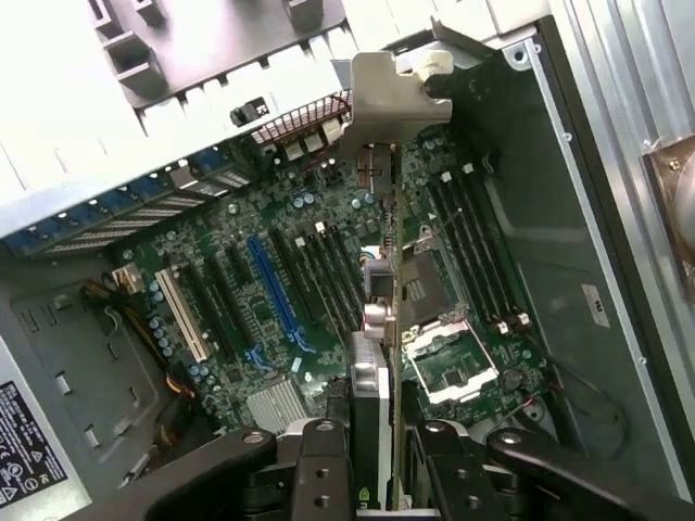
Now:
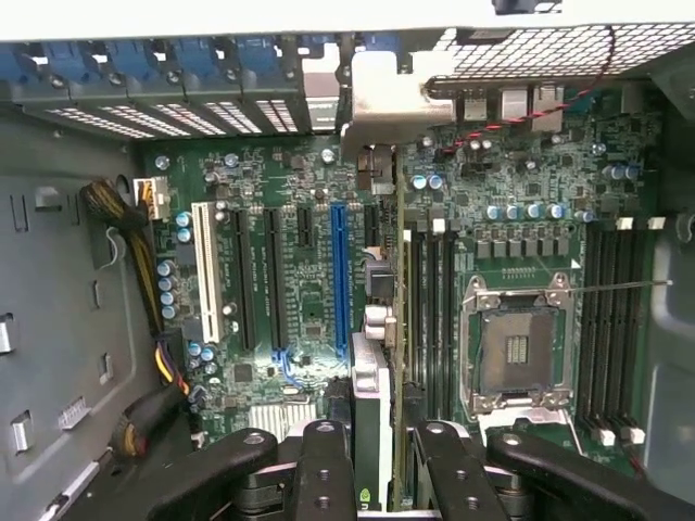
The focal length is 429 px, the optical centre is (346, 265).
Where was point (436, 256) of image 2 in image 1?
[331, 247]
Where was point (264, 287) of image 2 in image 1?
[225, 311]
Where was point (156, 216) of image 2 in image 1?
[135, 290]
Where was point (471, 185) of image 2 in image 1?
[337, 190]
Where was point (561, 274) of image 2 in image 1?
[424, 226]
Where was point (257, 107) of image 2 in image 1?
[161, 204]
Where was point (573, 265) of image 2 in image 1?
[431, 216]
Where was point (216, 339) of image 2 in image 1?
[205, 357]
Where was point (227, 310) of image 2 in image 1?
[205, 336]
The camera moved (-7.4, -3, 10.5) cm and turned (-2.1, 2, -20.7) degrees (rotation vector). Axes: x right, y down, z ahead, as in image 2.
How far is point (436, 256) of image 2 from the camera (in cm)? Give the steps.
In image 1: (331, 247)
Lens distortion: small
With the camera's turn undone = (331, 247) rotated by (2.1, -2, 20.7) degrees = (326, 225)
Parallax in x = 326 - 436 = -110 px
Pixels from centre = 326 - 346 = -20 px
Depth = (focal length × move right - pixels from centre × move ahead) / parallax = (429 × (-7.4) - (-20) × 10.5) / (-110) = (-3174.6 - (-210)) / (-110) = -2964.6 / (-110) = 27.0 cm
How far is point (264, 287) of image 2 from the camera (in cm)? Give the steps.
In image 1: (225, 311)
Lens distortion: small
With the camera's turn undone = (225, 311) rotated by (2.1, -2, 20.7) degrees = (203, 247)
Parallax in x = 203 - 264 = -61 px
Pixels from centre = 203 - 346 = -143 px
Depth = (focal length × move right - pixels from centre × move ahead) / parallax = (429 × (-7.4) - (-143) × 10.5) / (-61) = (-3174.6 - (-1501.5)) / (-61) = -1673.1 / (-61) = 27.4 cm
